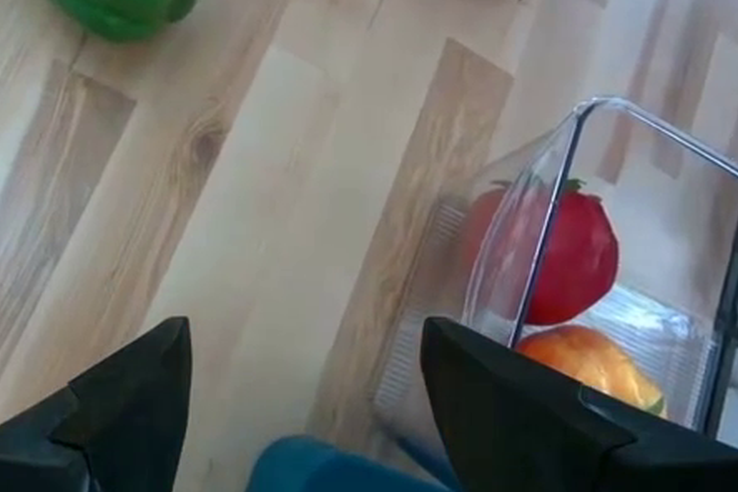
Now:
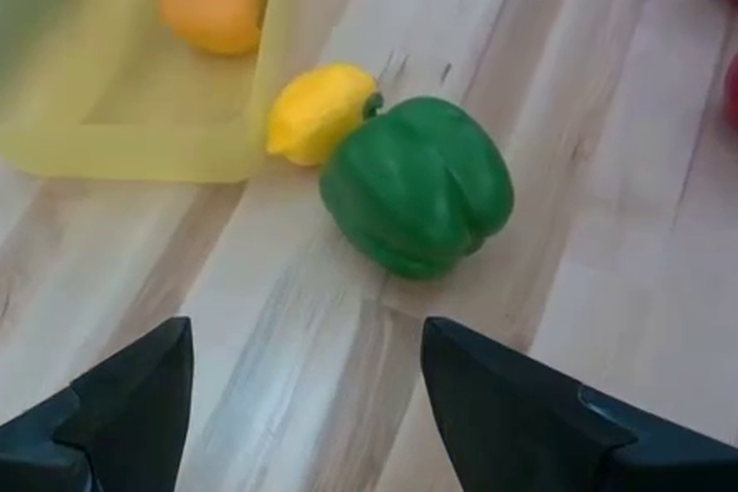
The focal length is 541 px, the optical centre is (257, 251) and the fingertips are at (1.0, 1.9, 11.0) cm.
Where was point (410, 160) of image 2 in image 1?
out of view
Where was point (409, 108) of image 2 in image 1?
out of view
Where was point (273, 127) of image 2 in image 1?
out of view
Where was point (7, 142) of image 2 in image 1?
out of view
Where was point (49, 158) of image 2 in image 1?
out of view
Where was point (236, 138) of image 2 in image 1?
out of view
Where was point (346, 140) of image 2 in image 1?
out of view
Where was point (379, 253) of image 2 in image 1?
[73, 2]
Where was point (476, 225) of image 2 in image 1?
out of view
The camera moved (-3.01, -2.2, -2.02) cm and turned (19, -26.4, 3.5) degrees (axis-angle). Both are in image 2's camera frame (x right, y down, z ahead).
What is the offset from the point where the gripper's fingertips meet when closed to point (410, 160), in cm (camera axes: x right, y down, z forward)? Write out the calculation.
Same point in image 1: out of view, so can't triangulate
Estimated depth ~ 23.6 cm
Right of the camera = (x - centre x) * depth / focal length = (410 - 257) * 23.6 / 541 = 6.7 cm
Down from the camera = (y - centre y) * depth / focal length = (160 - 251) * 23.6 / 541 = -4.0 cm
From the fingertips = (right, down, depth) - fingertips = (6.7, -4.0, 23.6) - (1.0, 1.9, 11.0) = (5.7, -5.9, 12.6) cm
If I closed now, would that point be between the fingertips? no
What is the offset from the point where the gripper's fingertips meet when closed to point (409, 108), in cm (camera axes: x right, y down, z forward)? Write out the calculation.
Same point in image 1: out of view, so can't triangulate
Estimated depth ~ 24.8 cm
Right of the camera = (x - centre x) * depth / focal length = (409 - 257) * 24.8 / 541 = 7.0 cm
Down from the camera = (y - centre y) * depth / focal length = (108 - 251) * 24.8 / 541 = -6.6 cm
From the fingertips = (right, down, depth) - fingertips = (7.0, -6.6, 24.8) - (1.0, 1.9, 11.0) = (6.0, -8.5, 13.8) cm
If I closed now, would that point be between the fingertips? no
